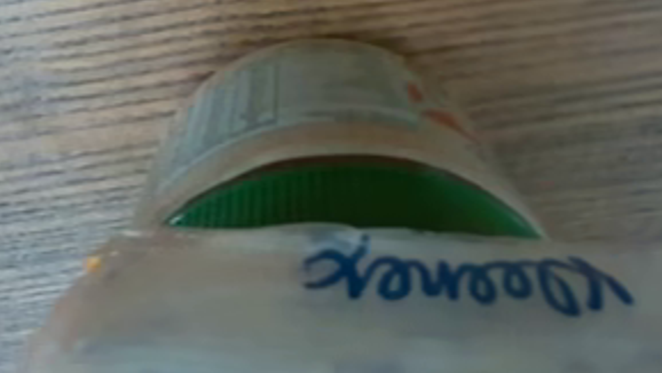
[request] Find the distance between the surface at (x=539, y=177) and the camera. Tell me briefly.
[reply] Its depth is about 0.162m.
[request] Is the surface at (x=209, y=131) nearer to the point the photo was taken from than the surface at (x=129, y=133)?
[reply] yes
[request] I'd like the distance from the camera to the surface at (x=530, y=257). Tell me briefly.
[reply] 0.060m or so.
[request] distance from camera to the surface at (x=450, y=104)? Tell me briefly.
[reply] Close to 0.143m.
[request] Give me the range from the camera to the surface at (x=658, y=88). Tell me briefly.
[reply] Its depth is about 0.154m.
